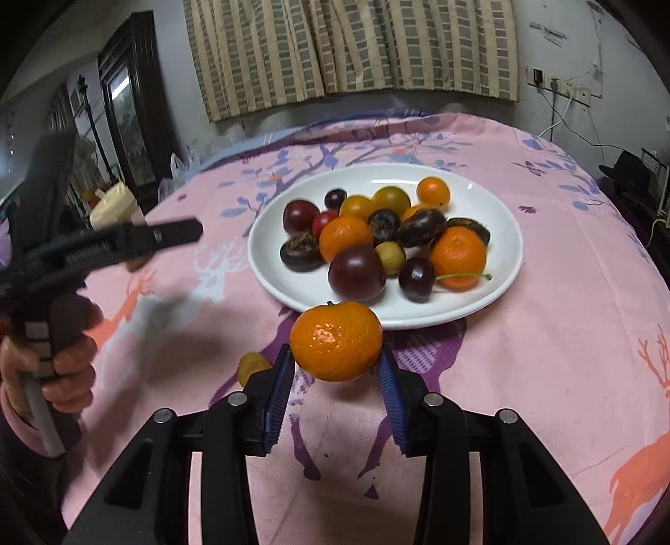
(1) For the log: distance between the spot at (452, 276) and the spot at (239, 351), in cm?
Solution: 16.7 cm.
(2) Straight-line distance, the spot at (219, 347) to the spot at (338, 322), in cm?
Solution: 12.8 cm.
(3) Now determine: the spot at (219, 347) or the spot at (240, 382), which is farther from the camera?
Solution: The spot at (219, 347).
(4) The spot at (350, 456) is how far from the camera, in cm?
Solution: 12.3 cm.
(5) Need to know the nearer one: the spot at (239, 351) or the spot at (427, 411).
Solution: The spot at (427, 411).
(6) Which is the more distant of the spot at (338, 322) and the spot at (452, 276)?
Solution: The spot at (452, 276).
